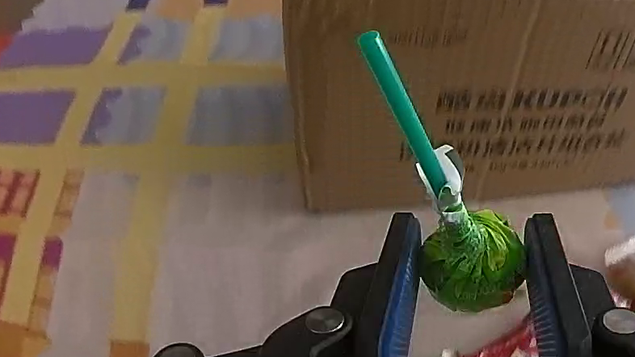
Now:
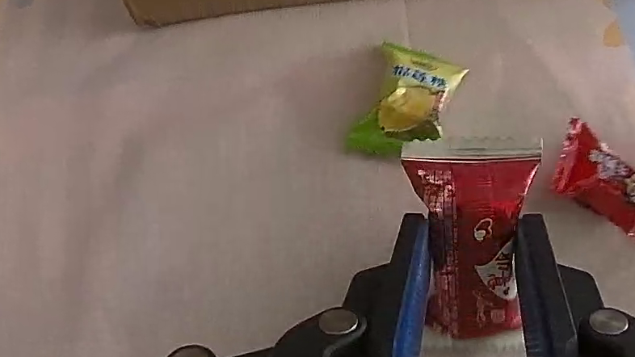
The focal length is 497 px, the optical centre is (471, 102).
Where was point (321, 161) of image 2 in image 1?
[435, 299]
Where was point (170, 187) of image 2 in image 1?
hidden
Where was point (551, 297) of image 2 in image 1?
on the gripper
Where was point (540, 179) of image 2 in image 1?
hidden
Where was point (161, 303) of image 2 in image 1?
out of view
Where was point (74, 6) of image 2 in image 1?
[250, 191]
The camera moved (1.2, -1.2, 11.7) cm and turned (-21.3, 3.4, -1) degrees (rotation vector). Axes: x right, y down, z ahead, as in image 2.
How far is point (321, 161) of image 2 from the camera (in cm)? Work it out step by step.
Match in image 1: (435, 299)
Lens distortion: too large to triangulate
Depth by eye: about 15.1 cm
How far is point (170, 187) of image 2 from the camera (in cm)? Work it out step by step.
Match in image 1: hidden, so can't triangulate
Depth by eye: about 13.4 cm
